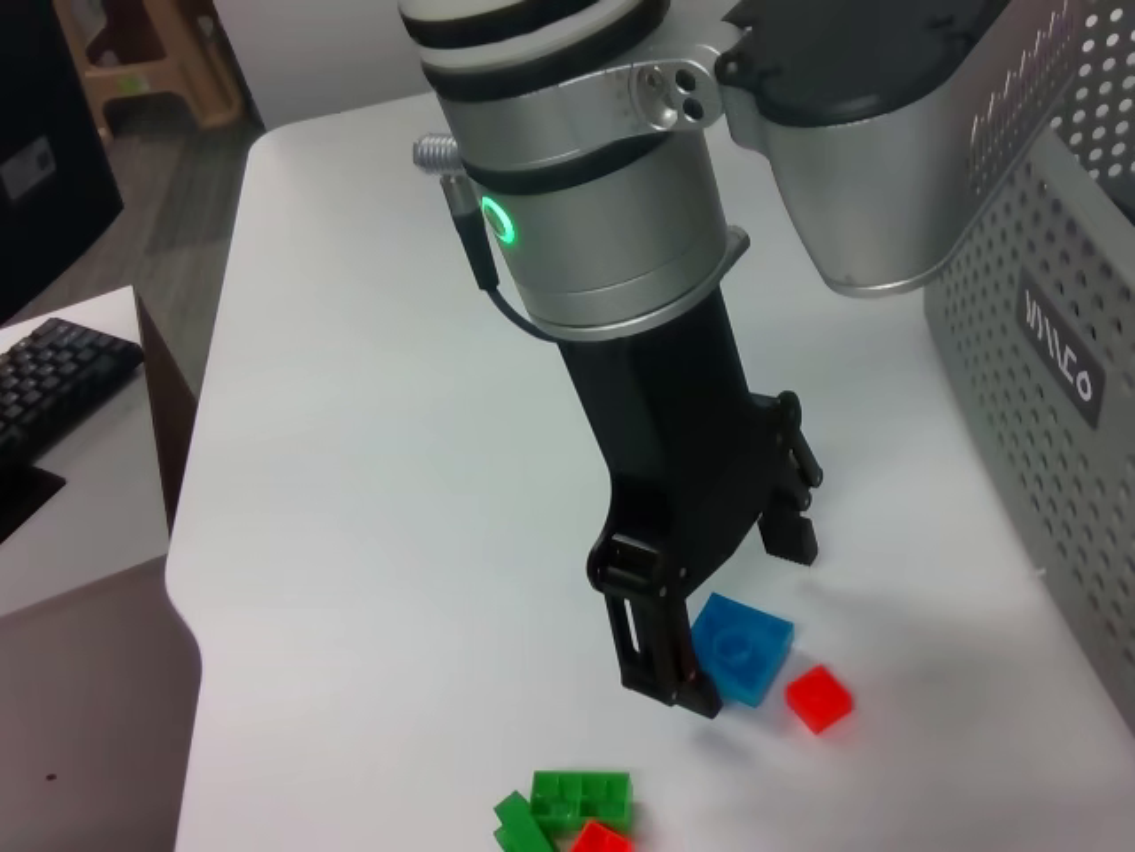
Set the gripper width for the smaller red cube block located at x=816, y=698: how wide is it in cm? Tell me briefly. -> Something like 1.8 centimeters.
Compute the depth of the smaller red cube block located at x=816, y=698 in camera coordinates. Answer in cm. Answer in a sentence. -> I'd say 35.3 centimeters.
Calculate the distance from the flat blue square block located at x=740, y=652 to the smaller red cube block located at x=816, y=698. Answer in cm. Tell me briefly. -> Best guess: 3.0 centimeters.
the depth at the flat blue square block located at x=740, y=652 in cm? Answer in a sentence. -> I'd say 36.9 centimeters.
